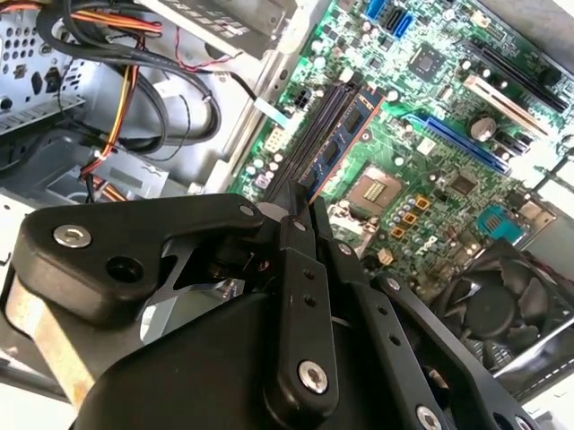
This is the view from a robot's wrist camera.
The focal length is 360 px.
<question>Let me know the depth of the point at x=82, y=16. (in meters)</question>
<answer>0.206 m</answer>
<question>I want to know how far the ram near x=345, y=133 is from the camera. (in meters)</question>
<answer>0.165 m</answer>
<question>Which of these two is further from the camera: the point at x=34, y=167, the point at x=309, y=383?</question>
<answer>The point at x=34, y=167</answer>
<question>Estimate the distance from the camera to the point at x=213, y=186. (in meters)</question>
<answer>0.340 m</answer>
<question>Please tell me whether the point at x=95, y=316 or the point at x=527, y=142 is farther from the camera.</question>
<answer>The point at x=527, y=142</answer>
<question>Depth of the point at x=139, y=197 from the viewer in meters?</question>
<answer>0.293 m</answer>
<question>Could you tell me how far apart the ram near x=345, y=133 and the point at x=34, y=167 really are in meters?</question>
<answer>0.214 m</answer>
